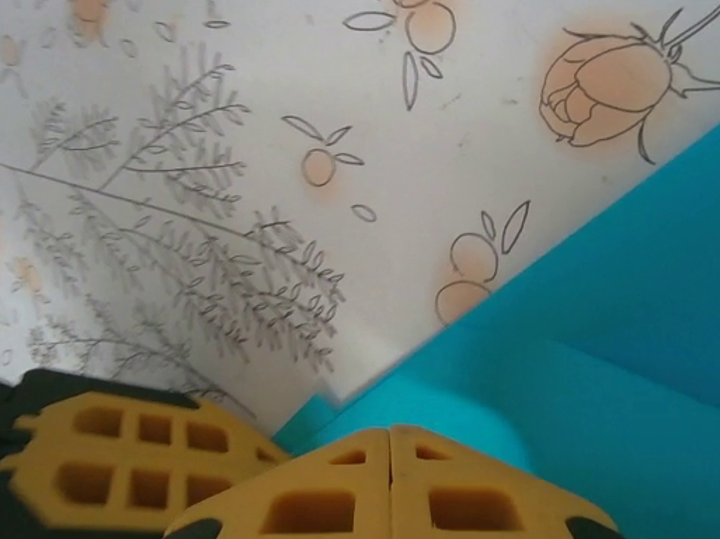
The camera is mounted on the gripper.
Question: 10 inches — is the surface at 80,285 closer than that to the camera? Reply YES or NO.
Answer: YES

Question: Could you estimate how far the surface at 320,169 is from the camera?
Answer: 4.6 inches

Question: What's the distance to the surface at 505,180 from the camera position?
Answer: 3.7 inches

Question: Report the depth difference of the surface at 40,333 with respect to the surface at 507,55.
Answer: 4.8 inches

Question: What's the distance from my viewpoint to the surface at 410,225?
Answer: 4.2 inches

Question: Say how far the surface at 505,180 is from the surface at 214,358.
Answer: 3.8 inches

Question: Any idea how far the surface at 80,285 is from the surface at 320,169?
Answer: 4.4 inches

